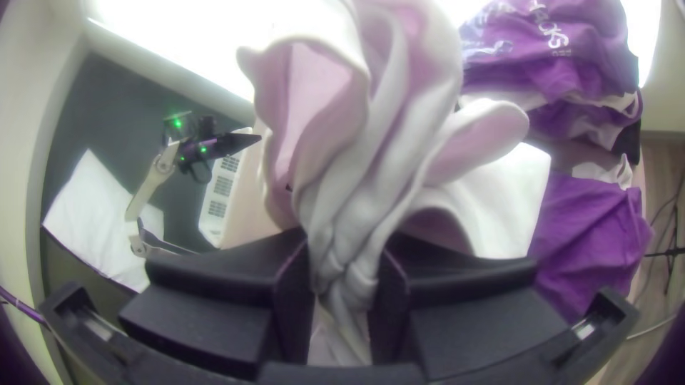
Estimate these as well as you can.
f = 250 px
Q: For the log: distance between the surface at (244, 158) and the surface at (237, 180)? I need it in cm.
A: Somewhere around 10 cm.
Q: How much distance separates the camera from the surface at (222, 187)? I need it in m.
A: It's 1.27 m away.
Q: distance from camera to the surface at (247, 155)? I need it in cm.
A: Somewhere near 98 cm.
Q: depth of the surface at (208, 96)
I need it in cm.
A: Roughly 142 cm from the viewpoint.
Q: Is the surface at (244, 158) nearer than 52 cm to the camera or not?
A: Nope
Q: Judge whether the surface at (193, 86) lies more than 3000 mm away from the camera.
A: Nope
